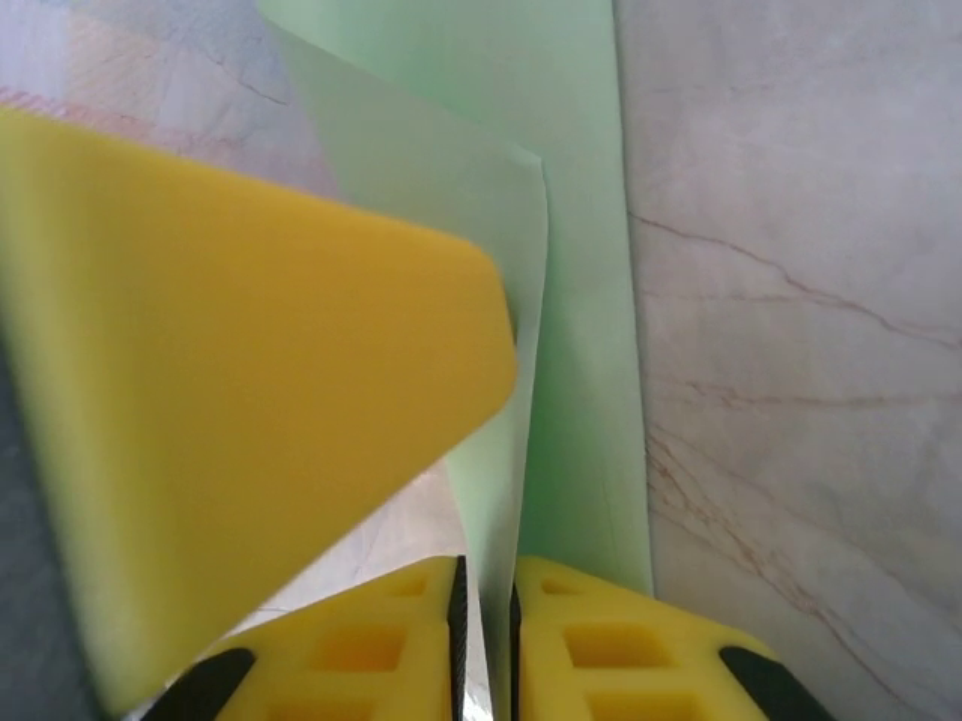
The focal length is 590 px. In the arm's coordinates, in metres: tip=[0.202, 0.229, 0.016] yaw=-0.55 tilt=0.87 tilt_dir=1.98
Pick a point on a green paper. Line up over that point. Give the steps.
Green paper: at (439, 101)
Going straight down, the gripper lands at: (483, 585)
Error right in the picture ≈ -0.016 m
Error up in the picture ≈ 0.083 m
Picture right, in the arm's axes = (cos(yaw), sin(yaw)) = (cos(-0.55), sin(-0.55)) = (0.853, -0.523)
Picture up, in the arm's axes = (-sin(yaw), cos(yaw)) = (0.523, 0.853)
Move = error right × picture right + error up × picture up = -0.016 × (0.853, -0.523) + 0.083 × (0.523, 0.853) = (0.030, 0.079) m
Goal = tip + move = (0.202, 0.229) + (0.030, 0.079) = (0.232, 0.308) m
Length of the move = √(0.030² + 0.079²) = 0.085 m
Lined up to begin with (within 0.02 m)? 0.085 ≥ 0.02, so no
